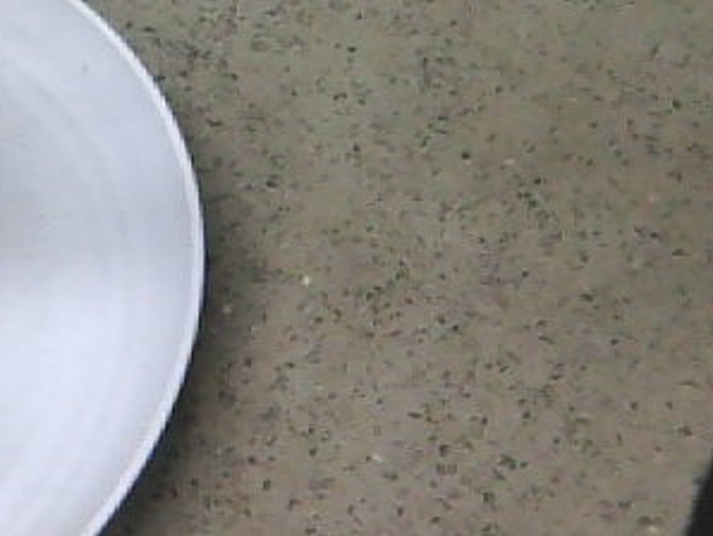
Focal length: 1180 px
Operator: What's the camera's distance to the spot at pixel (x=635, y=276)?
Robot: about 31.4 centimetres
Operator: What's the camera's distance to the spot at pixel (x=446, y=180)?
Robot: about 32.3 centimetres
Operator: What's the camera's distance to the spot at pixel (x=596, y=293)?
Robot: about 31.0 centimetres
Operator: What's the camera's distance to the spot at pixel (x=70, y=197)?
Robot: about 29.3 centimetres
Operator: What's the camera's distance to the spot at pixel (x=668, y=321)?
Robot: about 30.8 centimetres
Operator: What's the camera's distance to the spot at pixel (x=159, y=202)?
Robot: about 27.8 centimetres
